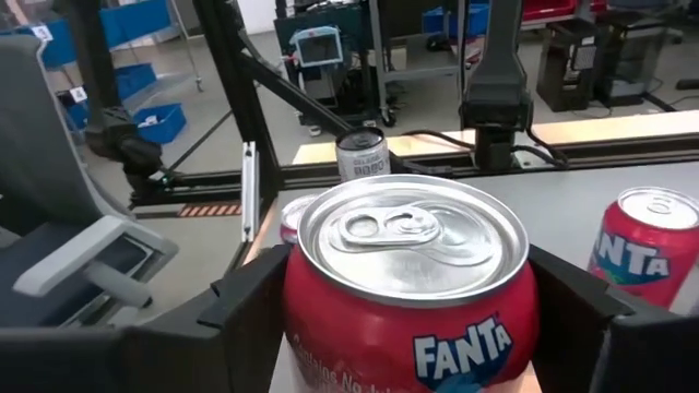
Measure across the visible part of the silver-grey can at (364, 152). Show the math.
Actual span ≈ 5.5 cm
Edge pixels: (336, 157), (388, 148)
Span in the image = √((388 − 336)² + (157 − 148)²) = 53 px
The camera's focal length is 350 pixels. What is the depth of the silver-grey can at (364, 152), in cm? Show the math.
Distance = focal length × actual span ÷ span in the image = 350 × 5.5 ÷ 53 = 36.3 cm
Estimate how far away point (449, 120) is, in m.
2.593
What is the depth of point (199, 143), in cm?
300.8
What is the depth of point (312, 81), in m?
2.711
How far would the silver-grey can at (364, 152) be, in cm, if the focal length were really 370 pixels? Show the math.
Distance = focal length × actual span ÷ span in the image = 370 × 5.5 ÷ 53 = 38.4 cm
